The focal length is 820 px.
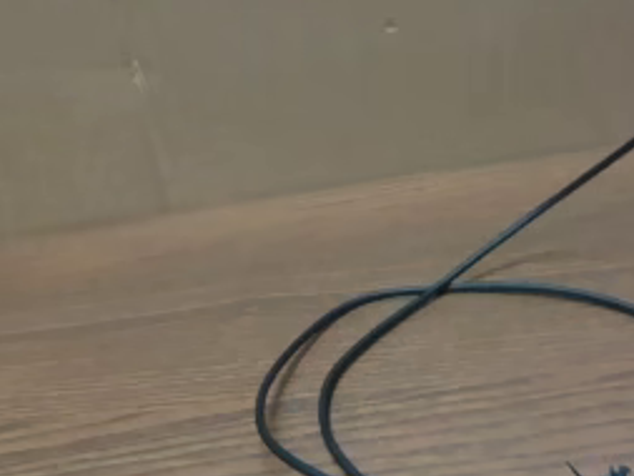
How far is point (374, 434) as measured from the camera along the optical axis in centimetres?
37.7

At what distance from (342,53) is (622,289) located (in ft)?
0.856

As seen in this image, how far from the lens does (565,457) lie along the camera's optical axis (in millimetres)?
346

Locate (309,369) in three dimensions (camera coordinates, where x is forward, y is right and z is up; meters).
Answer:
(0.427, -0.005, -0.068)

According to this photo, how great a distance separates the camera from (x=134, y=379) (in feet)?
1.465

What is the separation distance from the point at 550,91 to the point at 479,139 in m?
0.058

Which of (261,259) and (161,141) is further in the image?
(161,141)

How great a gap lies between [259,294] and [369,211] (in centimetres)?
11.4

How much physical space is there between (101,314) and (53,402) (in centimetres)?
8.7

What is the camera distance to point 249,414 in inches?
15.90

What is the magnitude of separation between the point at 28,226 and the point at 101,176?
8.5 centimetres

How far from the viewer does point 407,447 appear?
0.366m

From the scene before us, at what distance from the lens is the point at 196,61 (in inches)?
23.55

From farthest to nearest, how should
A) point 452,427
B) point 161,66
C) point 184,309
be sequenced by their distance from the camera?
point 161,66
point 184,309
point 452,427

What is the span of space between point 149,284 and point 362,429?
0.214 metres

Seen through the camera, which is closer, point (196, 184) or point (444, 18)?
point (444, 18)

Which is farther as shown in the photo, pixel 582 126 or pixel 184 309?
pixel 582 126

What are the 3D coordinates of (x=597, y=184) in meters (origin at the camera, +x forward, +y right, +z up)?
(0.549, 0.178, 0.035)

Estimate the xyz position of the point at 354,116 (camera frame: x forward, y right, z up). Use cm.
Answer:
(61.5, 2.6, 9.1)

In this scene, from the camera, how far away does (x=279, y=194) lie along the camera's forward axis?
0.630 m

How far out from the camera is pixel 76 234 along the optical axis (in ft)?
2.102

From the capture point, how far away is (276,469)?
366mm

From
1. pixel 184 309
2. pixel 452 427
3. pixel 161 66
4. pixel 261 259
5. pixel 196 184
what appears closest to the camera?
pixel 452 427
